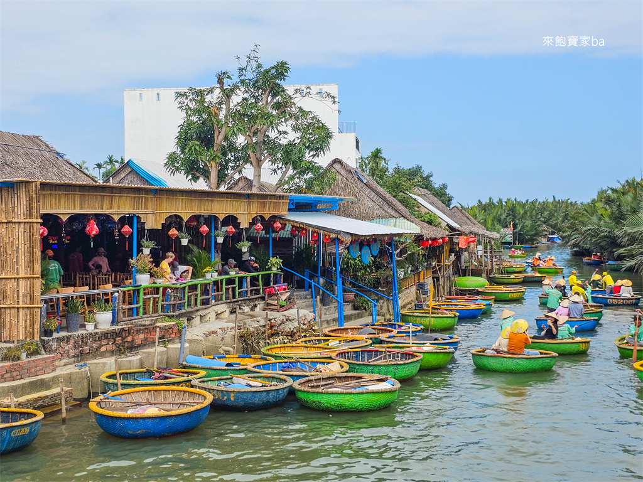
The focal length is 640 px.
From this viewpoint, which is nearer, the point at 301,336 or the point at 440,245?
the point at 301,336

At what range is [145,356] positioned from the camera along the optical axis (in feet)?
43.3

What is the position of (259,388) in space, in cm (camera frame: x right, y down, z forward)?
(-112, 268, 1163)

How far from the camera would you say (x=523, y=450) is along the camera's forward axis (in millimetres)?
10242

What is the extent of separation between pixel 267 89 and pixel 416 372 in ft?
50.8

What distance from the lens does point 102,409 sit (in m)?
10.1

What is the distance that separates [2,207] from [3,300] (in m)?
1.67

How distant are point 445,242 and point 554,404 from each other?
784 inches

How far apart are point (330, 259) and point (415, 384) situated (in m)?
8.87

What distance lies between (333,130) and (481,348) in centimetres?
2361

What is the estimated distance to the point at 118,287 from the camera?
14336 mm

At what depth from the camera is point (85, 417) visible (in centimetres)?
1120

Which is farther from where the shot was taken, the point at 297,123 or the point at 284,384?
the point at 297,123

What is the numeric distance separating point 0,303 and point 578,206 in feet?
255

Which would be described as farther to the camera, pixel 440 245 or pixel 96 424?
pixel 440 245

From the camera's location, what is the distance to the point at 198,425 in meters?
10.8

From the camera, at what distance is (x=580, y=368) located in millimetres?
16312

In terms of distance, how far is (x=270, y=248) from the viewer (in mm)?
19547

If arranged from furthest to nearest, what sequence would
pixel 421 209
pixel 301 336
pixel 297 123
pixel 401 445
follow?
pixel 421 209 → pixel 297 123 → pixel 301 336 → pixel 401 445

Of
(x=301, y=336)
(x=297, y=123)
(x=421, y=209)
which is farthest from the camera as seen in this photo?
(x=421, y=209)

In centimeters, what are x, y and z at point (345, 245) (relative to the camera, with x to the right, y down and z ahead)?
(74, 12, 1956)

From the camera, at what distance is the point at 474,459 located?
387 inches

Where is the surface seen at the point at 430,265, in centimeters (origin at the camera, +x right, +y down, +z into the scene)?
(508, 116, 2992)
